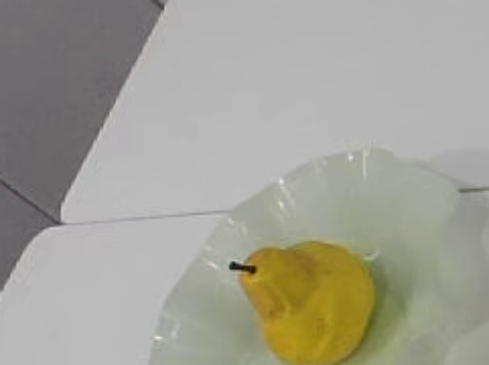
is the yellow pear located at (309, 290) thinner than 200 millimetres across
Yes.
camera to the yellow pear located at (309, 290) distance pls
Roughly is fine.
It's 22 inches away.
